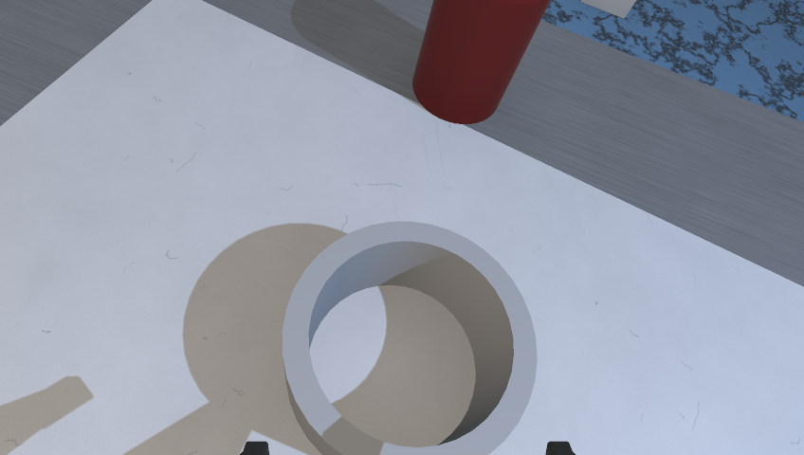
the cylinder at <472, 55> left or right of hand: right
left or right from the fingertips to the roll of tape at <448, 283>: right
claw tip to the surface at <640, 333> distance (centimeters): 17.3
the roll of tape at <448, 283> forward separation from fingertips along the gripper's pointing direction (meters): 0.100
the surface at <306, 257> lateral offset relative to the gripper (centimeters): 4.6 left
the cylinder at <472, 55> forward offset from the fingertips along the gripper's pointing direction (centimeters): 17.2
